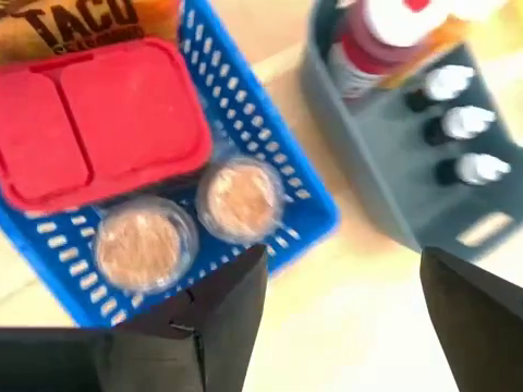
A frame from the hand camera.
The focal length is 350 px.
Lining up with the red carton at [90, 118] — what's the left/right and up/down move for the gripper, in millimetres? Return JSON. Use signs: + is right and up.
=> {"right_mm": -82, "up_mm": 41}
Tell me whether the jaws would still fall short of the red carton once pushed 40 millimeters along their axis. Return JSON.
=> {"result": false}
